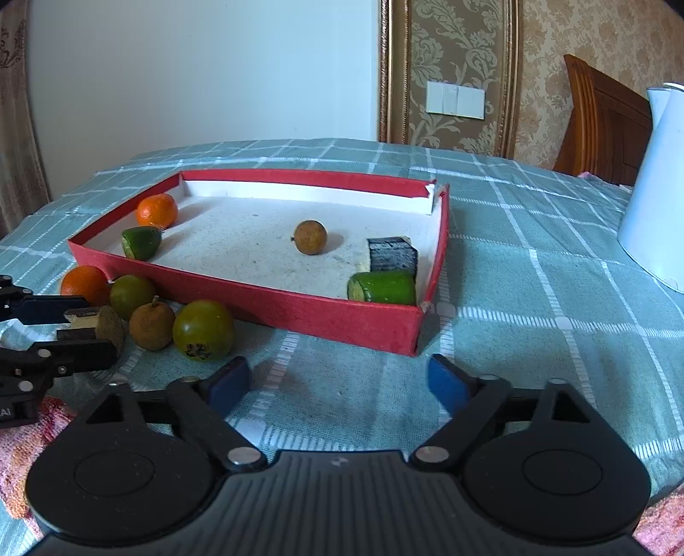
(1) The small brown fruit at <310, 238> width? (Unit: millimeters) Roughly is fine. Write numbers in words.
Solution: Twenty-five millimetres.
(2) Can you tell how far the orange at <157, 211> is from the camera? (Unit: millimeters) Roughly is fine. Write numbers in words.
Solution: Two hundred seventy-five millimetres.
